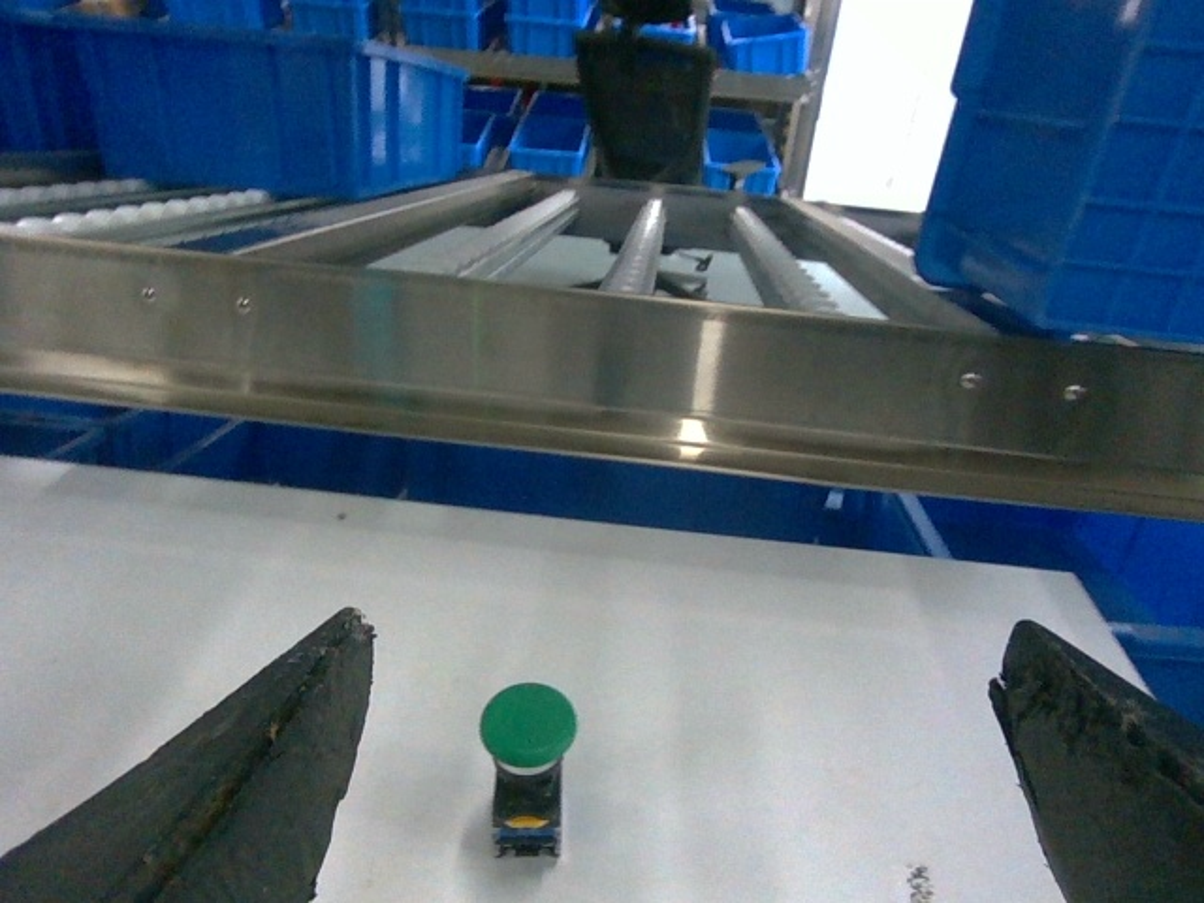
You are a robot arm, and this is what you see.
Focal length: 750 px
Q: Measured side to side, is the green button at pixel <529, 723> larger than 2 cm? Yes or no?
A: Yes
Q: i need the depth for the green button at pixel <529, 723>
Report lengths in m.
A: Approximately 0.296 m
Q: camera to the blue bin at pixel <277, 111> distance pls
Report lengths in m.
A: Approximately 0.843 m
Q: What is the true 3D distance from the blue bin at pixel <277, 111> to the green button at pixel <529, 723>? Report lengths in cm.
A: Approximately 82.2 cm
